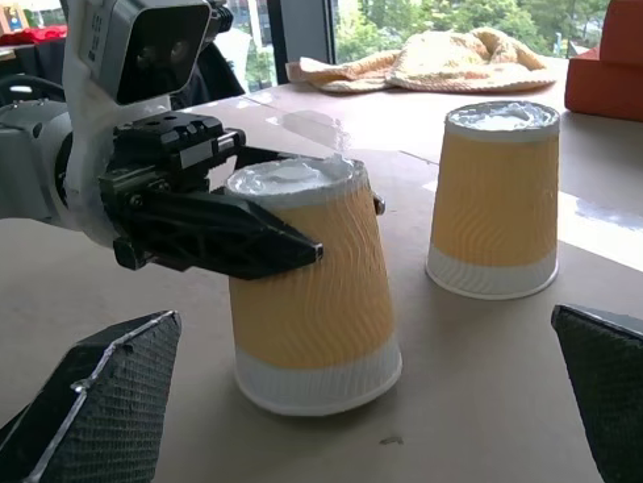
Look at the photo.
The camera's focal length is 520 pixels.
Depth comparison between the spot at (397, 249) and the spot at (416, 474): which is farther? The spot at (397, 249)
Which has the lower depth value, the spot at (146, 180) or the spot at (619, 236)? The spot at (146, 180)
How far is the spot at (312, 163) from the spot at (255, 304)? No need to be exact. 56 millimeters
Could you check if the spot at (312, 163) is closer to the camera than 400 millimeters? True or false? True
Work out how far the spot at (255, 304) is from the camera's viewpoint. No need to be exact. 190 millimeters
